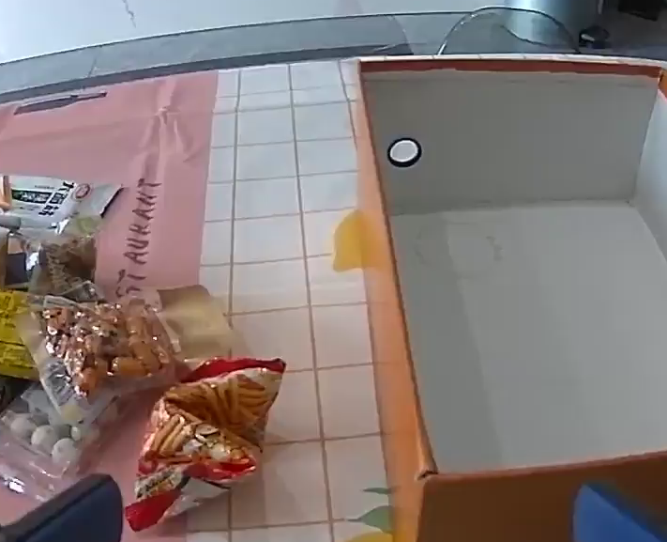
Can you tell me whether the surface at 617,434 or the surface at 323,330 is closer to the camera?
the surface at 617,434

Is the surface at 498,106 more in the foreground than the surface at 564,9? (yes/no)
yes

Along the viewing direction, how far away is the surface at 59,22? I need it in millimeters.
1698 millimeters

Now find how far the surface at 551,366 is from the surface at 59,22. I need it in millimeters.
1720 millimeters

